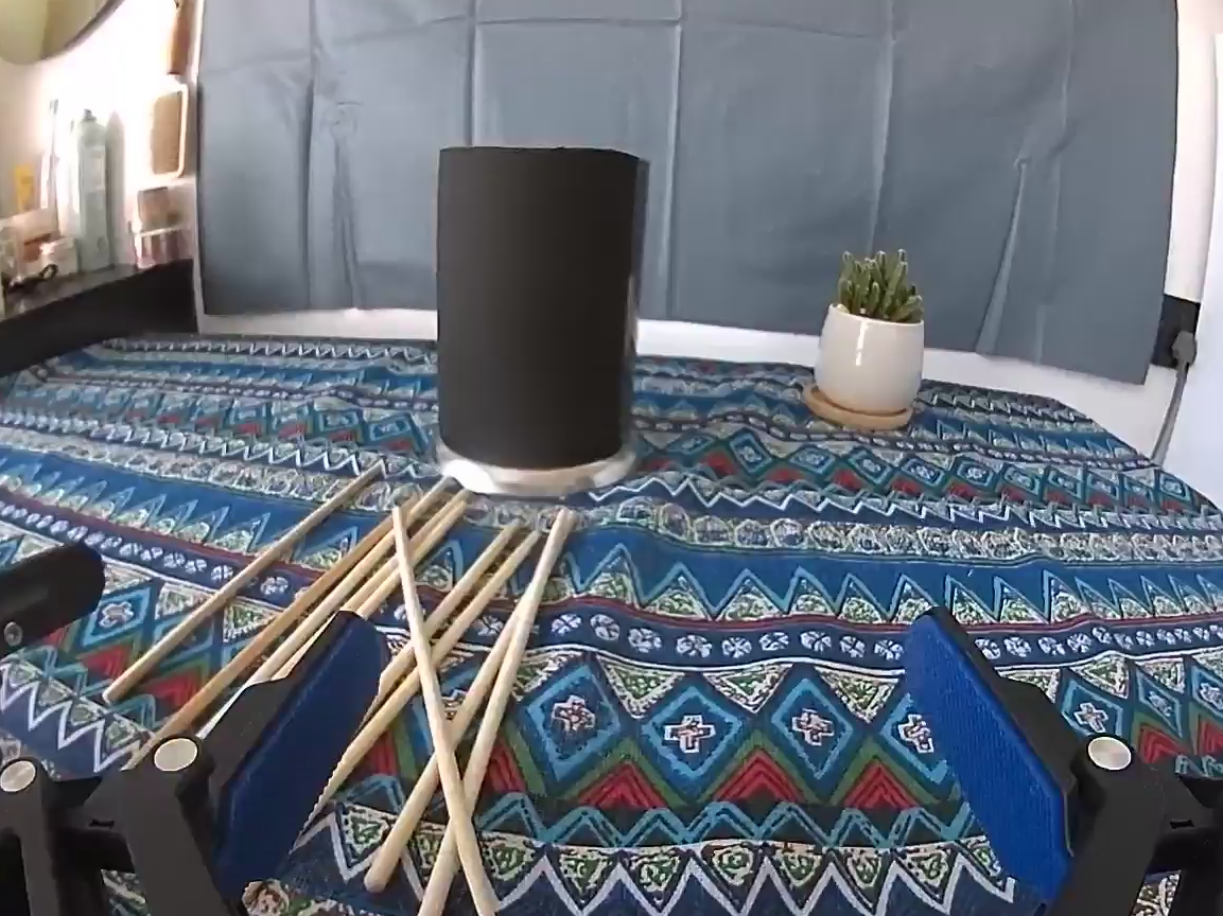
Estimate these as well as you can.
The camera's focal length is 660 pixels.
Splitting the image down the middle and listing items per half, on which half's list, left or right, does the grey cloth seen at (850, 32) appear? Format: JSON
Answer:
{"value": "right"}
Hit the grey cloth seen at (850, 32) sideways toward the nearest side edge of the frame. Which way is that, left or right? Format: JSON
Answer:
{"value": "right"}
